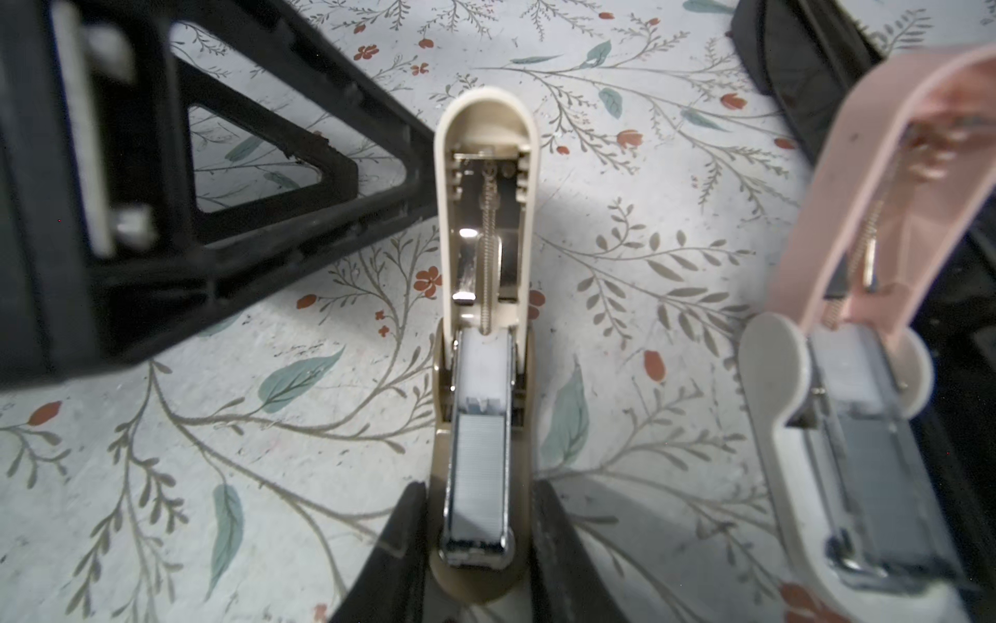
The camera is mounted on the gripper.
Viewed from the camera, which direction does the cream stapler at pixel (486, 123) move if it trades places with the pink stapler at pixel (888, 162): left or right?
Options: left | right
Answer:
right
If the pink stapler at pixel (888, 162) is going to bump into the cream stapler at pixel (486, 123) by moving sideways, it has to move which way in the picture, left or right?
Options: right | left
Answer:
left
